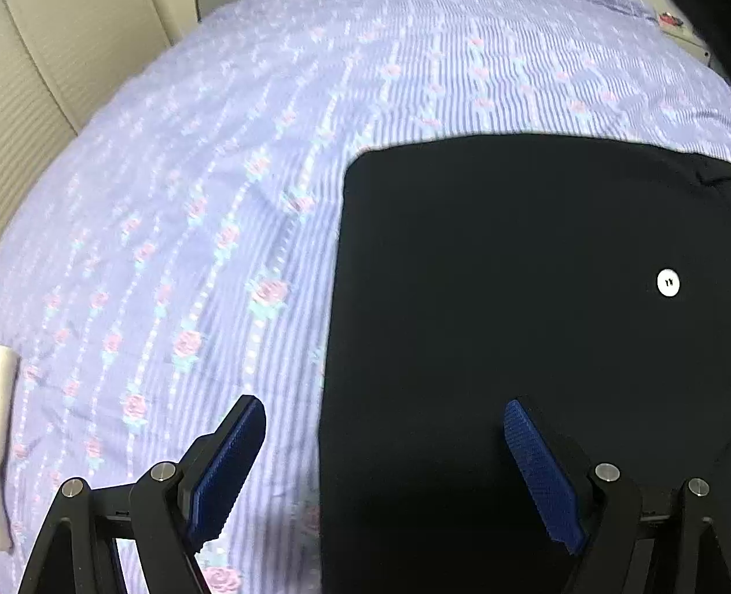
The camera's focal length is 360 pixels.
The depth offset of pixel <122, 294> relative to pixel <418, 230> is 56 mm.
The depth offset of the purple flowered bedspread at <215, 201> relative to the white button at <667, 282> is 133 mm.
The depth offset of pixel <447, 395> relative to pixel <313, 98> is -191 mm.
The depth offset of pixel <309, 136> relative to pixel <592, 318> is 151 mm.
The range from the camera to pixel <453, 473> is 126 mm.
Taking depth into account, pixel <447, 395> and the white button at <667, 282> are 136 mm apart.
